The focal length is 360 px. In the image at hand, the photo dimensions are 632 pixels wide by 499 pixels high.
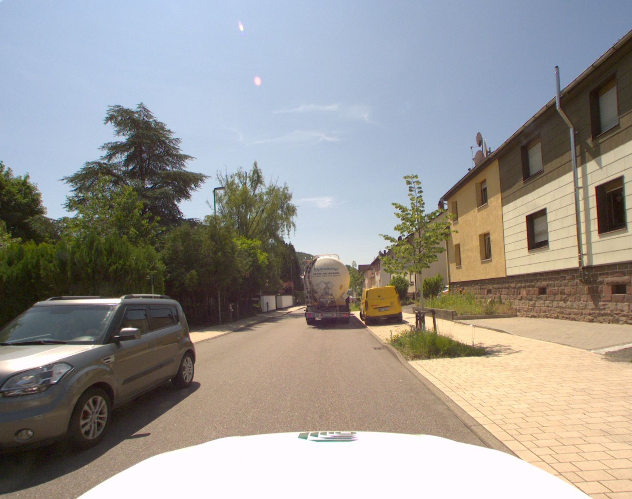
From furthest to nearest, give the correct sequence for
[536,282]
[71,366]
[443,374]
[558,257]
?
[536,282] > [558,257] > [443,374] > [71,366]

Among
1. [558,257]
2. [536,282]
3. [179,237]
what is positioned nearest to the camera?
[558,257]

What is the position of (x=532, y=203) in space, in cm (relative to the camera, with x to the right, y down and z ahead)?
(860, -178, 1444)

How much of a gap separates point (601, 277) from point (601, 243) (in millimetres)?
1029

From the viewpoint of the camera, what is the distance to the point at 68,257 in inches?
496

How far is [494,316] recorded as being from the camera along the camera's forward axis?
15763 mm

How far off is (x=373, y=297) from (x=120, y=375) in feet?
49.2

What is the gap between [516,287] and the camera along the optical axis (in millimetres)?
15730

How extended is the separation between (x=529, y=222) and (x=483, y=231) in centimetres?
426

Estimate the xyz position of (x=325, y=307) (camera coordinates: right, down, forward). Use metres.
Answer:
(0.49, 3.05, 18.47)

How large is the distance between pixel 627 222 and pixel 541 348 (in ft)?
15.0

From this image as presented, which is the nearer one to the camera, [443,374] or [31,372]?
[31,372]

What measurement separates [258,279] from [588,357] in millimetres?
23168

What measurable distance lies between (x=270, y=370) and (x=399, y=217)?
18.1ft

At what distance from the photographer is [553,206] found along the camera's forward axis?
42.6ft

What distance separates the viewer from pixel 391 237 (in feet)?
34.0

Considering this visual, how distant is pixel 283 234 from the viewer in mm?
40800

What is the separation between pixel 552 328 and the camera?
422 inches

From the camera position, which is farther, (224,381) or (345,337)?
(345,337)

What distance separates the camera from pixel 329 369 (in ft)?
23.8

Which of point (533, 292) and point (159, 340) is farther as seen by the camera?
point (533, 292)

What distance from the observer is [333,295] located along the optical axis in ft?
60.3

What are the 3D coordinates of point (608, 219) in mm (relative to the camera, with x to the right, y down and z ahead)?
(8702, -861, 10702)
